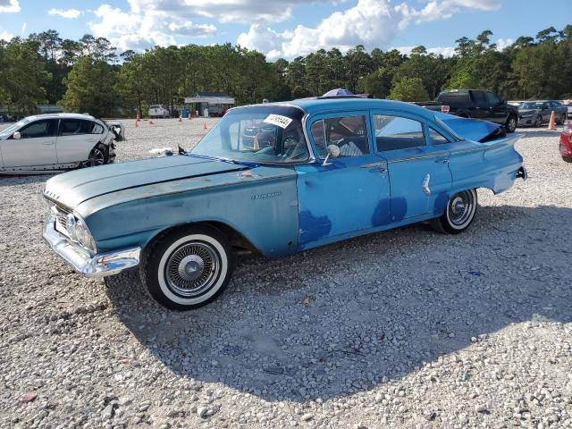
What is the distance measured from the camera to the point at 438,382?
9.29 ft

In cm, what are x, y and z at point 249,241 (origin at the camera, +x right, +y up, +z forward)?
(-31, -24, 387)

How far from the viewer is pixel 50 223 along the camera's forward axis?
423 cm

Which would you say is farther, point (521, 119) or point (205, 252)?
point (521, 119)

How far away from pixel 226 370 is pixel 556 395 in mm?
2042

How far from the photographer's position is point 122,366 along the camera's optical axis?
3.03 metres

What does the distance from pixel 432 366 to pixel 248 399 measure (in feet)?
4.07

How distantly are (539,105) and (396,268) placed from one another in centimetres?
2176

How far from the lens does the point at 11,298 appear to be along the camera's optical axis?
404 centimetres

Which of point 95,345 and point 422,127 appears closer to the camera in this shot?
point 95,345

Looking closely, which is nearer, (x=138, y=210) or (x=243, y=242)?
(x=138, y=210)

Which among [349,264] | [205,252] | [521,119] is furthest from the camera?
[521,119]

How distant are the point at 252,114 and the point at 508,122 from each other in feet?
56.5

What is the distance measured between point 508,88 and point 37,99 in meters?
73.2

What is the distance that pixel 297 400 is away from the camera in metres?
2.69

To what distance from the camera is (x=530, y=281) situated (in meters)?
4.28

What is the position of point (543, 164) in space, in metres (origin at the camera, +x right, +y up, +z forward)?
(6.18, 1.19, 10.71)

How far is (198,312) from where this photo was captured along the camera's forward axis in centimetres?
374

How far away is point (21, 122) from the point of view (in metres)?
10.9

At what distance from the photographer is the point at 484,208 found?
22.6ft

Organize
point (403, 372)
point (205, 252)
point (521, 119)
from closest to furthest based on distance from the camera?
point (403, 372) → point (205, 252) → point (521, 119)

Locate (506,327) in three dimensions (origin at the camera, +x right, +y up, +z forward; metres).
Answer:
(1.71, -0.88, 3.46)

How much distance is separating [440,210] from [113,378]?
395cm
